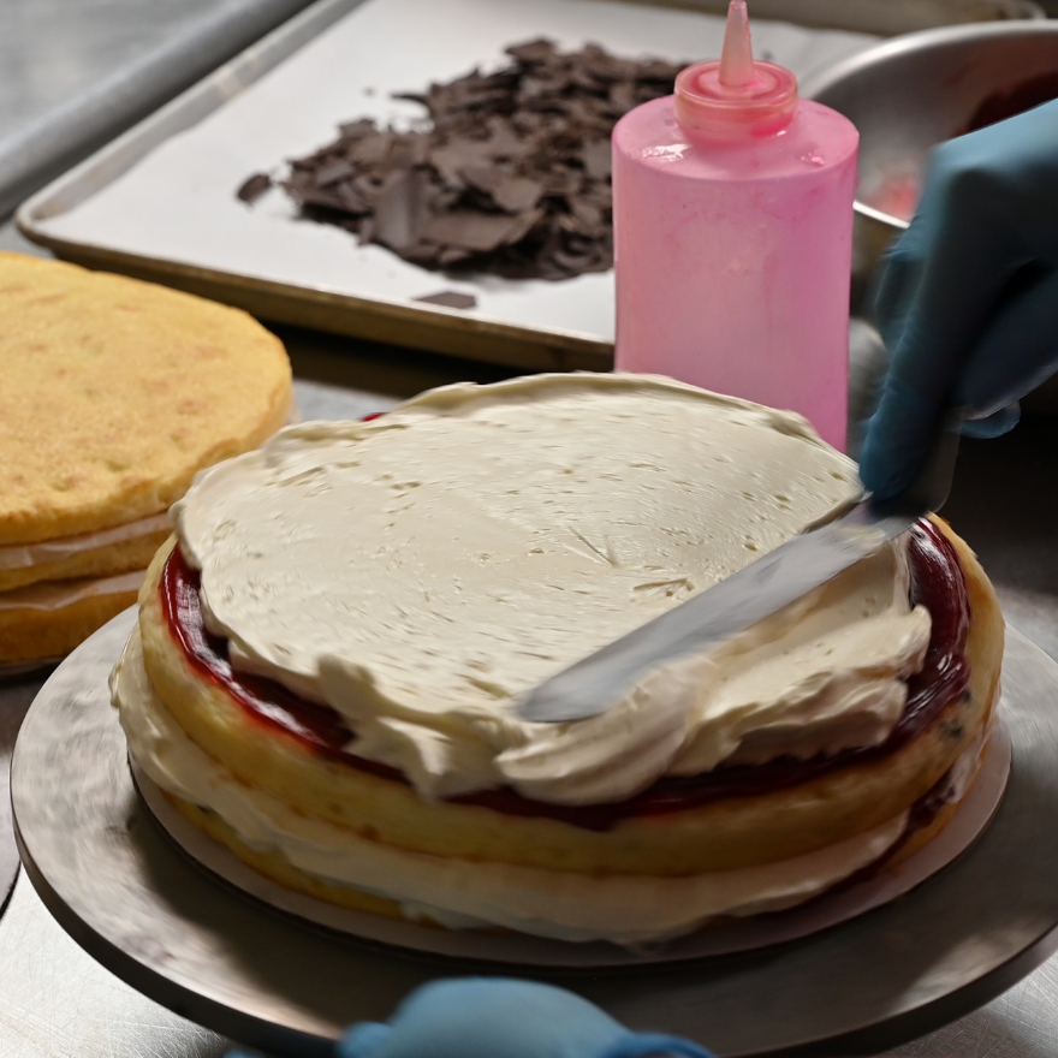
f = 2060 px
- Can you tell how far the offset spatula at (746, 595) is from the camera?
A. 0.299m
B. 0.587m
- B
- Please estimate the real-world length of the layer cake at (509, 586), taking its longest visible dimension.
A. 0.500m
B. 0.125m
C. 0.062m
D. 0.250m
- D
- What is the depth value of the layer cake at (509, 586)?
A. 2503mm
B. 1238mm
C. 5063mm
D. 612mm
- D
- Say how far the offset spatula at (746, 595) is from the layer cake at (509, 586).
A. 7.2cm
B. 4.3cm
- A
